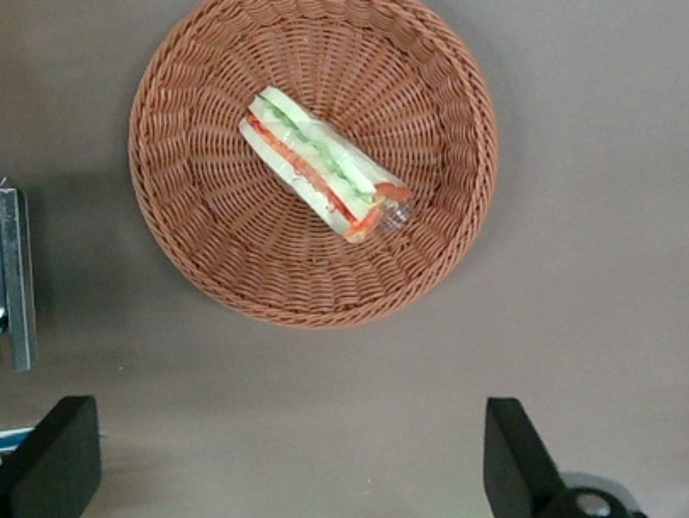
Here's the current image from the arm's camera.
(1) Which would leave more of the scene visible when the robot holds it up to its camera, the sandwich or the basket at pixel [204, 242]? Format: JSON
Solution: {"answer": "the sandwich"}
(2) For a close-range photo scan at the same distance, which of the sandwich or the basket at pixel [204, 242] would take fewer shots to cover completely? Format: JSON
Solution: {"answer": "the sandwich"}
